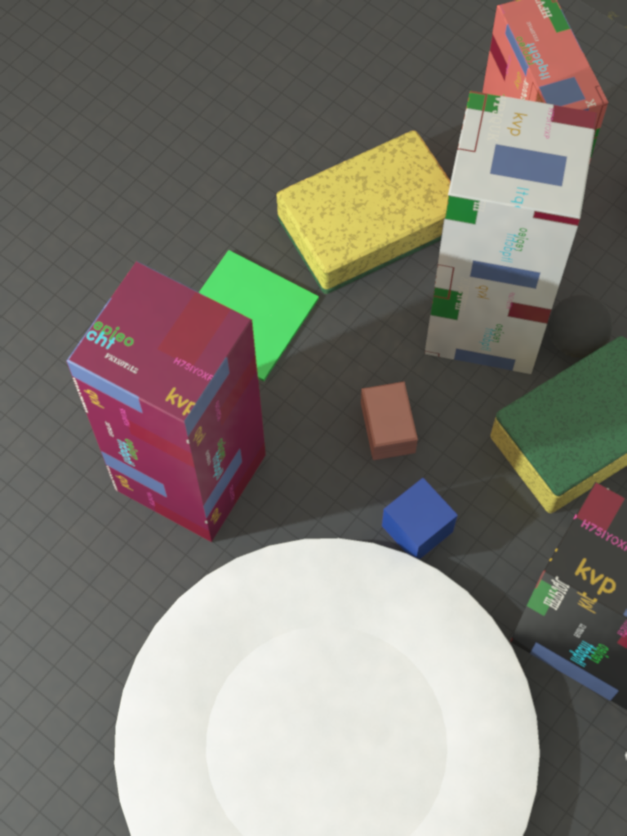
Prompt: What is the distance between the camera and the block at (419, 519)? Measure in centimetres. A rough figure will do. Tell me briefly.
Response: Looks like 89 cm.

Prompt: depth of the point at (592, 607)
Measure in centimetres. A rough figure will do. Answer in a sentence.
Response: Its depth is about 76 cm.

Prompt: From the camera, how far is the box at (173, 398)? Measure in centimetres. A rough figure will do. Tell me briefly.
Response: Estimated at 75 cm.

